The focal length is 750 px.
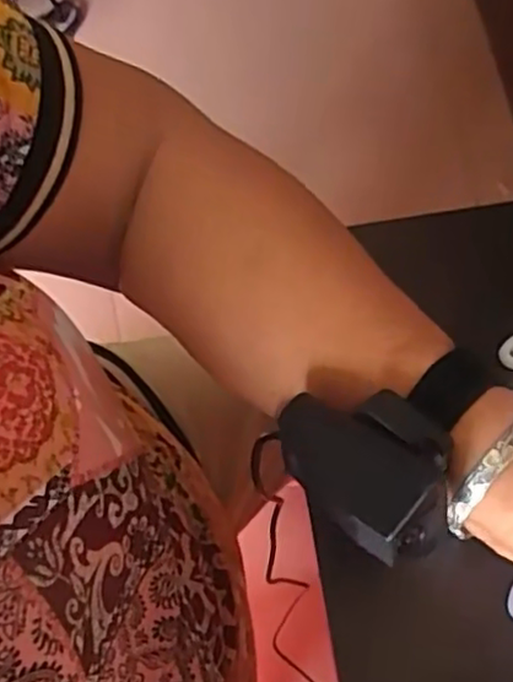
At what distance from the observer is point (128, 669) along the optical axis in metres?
0.31

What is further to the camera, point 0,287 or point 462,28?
point 462,28

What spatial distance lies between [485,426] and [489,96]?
1.51m

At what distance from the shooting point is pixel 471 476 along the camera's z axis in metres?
0.25

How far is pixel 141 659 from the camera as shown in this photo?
323 mm

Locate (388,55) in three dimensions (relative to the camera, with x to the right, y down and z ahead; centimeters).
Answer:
(29.7, -61.9, 177.1)

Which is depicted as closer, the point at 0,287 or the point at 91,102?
the point at 0,287

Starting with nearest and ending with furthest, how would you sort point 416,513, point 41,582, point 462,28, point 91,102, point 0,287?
point 416,513, point 41,582, point 0,287, point 91,102, point 462,28

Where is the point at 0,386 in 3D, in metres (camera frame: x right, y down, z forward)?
(-0.086, 0.017, 0.259)

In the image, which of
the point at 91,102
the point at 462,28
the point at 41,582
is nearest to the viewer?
the point at 41,582

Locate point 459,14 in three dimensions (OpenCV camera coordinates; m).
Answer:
(0.402, -0.628, 1.569)

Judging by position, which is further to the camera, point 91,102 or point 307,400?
point 91,102

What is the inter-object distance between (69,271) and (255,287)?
0.11 m

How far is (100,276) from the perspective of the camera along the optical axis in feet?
1.22

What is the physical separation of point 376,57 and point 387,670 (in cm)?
169.6

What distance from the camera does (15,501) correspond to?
0.25 metres

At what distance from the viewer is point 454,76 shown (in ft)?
5.45

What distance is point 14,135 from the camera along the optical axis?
28.1 centimetres

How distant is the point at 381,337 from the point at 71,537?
0.14 meters

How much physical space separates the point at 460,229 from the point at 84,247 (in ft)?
0.60

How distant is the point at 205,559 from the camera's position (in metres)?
0.41

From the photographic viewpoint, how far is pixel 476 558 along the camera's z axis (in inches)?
12.35

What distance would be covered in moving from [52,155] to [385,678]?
0.821 ft
